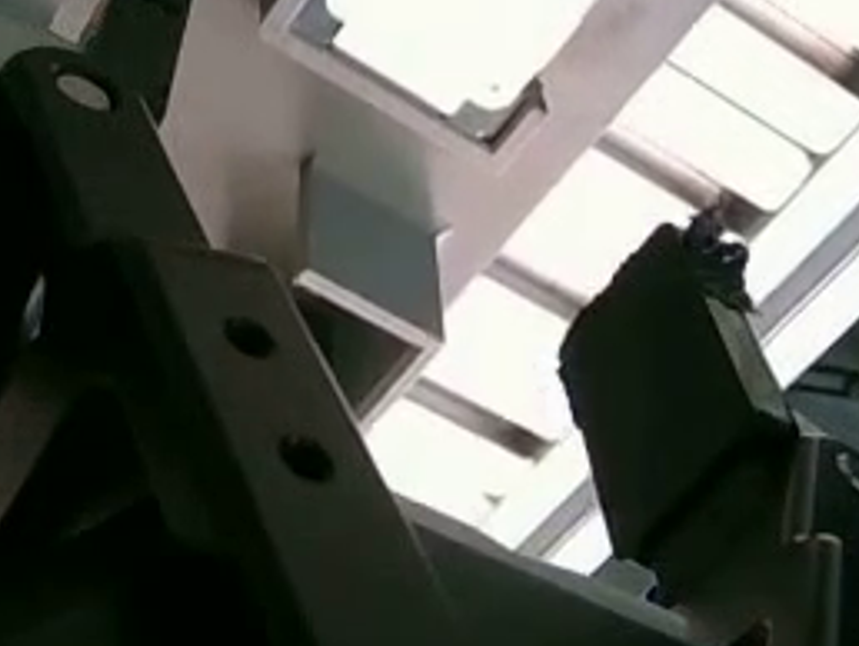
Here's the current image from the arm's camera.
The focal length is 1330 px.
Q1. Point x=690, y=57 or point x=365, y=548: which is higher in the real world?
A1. Point x=365, y=548.

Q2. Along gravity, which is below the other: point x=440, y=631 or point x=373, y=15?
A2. Point x=373, y=15.

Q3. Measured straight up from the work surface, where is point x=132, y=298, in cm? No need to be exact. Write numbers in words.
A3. Eighteen centimetres.

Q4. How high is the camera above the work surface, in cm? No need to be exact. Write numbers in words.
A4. Twenty-five centimetres.

